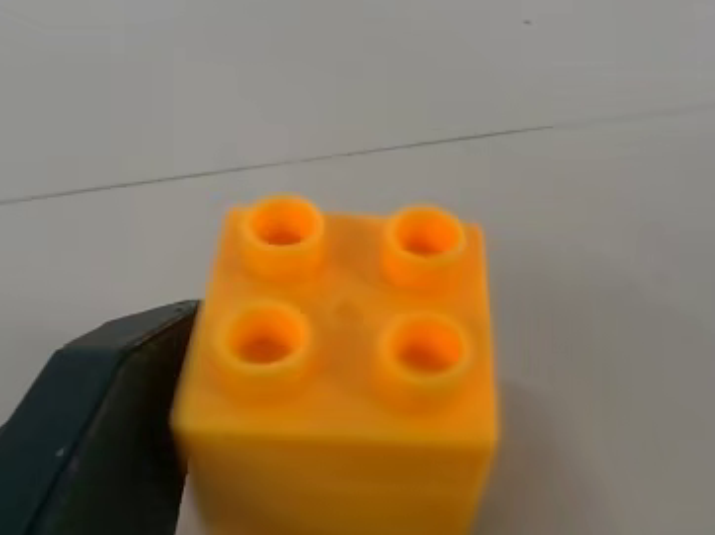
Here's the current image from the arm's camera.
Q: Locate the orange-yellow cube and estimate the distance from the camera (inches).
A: column 338, row 399, 3 in
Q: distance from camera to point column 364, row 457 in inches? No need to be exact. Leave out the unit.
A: 3
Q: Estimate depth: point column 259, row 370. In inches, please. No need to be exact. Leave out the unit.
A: 3
